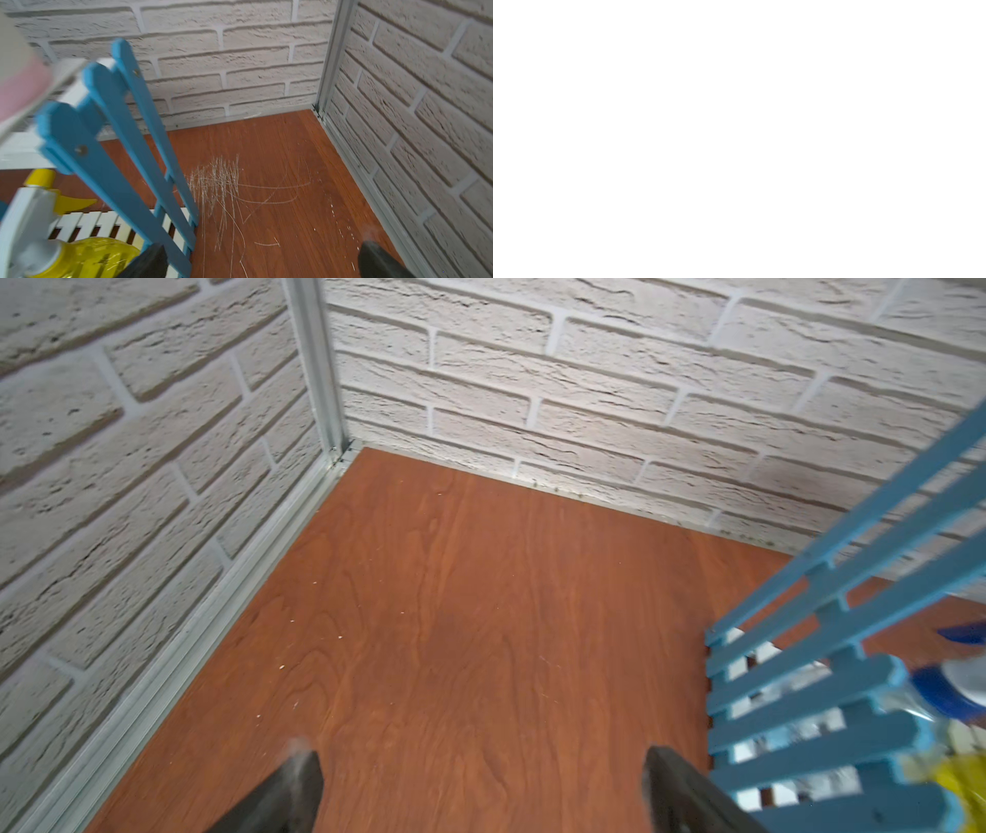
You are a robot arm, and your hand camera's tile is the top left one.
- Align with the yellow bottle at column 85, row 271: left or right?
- Left
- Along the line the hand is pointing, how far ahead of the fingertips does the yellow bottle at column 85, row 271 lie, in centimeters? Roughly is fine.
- About 7 cm
